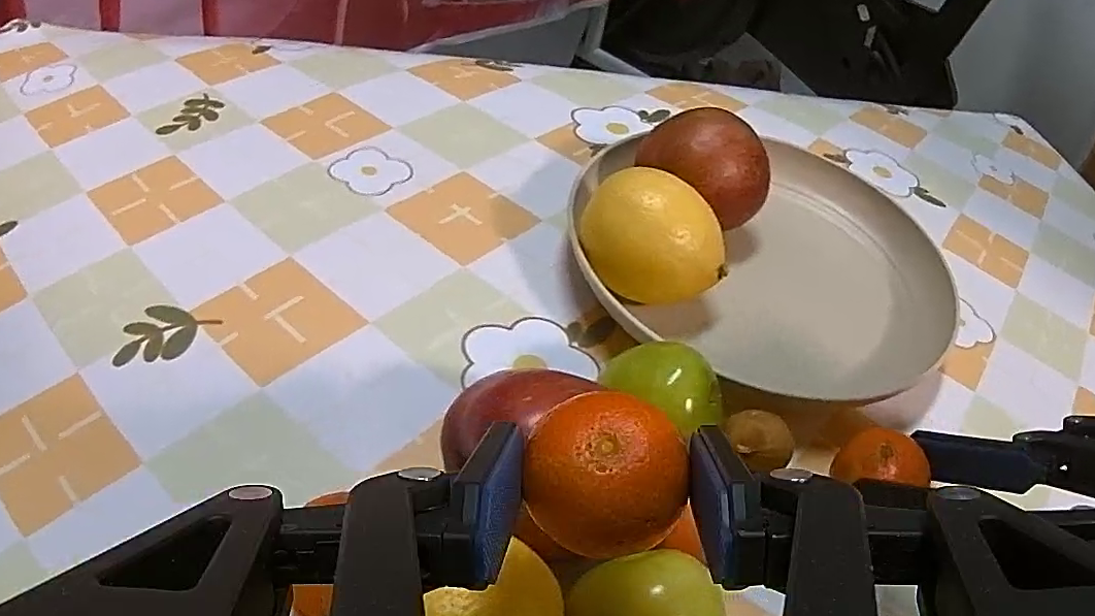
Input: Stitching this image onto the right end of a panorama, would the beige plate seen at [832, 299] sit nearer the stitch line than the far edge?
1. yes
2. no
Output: 2.
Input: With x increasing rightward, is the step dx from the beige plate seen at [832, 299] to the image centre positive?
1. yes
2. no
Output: 2.
